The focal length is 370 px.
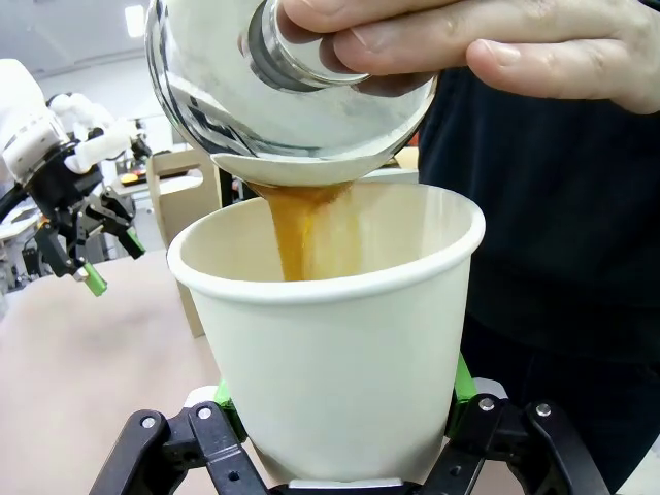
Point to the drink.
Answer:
(300, 232)

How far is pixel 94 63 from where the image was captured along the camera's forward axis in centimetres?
462.6

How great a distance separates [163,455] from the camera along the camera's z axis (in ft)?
0.292

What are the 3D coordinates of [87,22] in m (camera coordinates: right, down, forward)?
(-2.666, -2.551, 2.900)

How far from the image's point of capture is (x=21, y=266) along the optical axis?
1.718 m

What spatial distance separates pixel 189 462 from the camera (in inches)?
3.68

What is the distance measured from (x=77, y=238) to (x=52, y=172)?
0.272ft

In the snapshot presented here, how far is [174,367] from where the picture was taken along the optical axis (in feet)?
1.277

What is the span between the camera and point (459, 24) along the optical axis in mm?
82

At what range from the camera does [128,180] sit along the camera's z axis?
1.792 metres

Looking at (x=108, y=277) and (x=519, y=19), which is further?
(x=108, y=277)

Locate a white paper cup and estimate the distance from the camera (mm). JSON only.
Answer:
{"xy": [340, 352], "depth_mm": 73}

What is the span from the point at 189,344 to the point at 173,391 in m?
0.090

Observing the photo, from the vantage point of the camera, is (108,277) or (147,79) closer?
(108,277)

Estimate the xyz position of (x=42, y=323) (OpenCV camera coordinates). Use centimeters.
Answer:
(-47.8, 11.4, 48.7)

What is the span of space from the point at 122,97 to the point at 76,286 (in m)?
5.859

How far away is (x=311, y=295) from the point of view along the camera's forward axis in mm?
66

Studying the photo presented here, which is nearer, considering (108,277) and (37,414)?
(37,414)

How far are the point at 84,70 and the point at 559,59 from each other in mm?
6707
